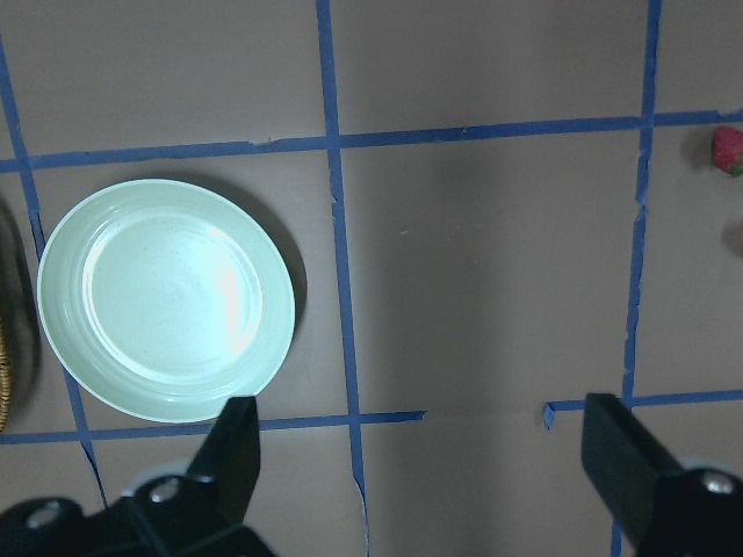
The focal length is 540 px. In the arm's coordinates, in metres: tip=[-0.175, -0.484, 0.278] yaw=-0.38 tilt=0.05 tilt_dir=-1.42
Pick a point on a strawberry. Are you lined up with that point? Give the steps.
Strawberry: at (721, 144)
Going straight down, the gripper lands at: (392, 237)
Error right in the picture ≈ 0.243 m
Error up in the picture ≈ 0.067 m
Picture right, in the arm's axes = (cos(yaw), sin(yaw)) = (cos(-0.38), sin(-0.38)) = (0.929, -0.371)
Picture up, in the arm's axes = (-sin(yaw), cos(yaw)) = (0.371, 0.929)
Move = error right × picture right + error up × picture up = 0.243 × (0.929, -0.371) + 0.067 × (0.371, 0.929) = (0.251, -0.028) m
New position = tip + move = (-0.175, -0.484) + (0.251, -0.028) = (0.076, -0.512) m
Distance to move = √(0.251² + (-0.028)²) = 0.253 m
Lined up (within 0.02 m)? 0.253 ≥ 0.02, so no
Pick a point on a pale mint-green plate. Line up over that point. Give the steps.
Pale mint-green plate: at (166, 296)
Going straight down, the gripper lands at: (392, 237)
Error right in the picture ≈ -0.184 m
Error up in the picture ≈ -0.044 m
Picture right, in the arm's axes = (cos(yaw), sin(yaw)) = (cos(-0.38), sin(-0.38)) = (0.929, -0.371)
Picture up, in the arm's axes = (-sin(yaw), cos(yaw)) = (0.371, 0.929)
Move = error right × picture right + error up × picture up = -0.184 × (0.929, -0.371) + (-0.044) × (0.371, 0.929) = (-0.187, 0.027) m
New position = tip + move = (-0.175, -0.484) + (-0.187, 0.027) = (-0.362, -0.457) m
Distance to move = √((-0.187)² + 0.027²) = 0.189 m
Already lined up (within 0.02 m)? 0.189 ≥ 0.02, so no
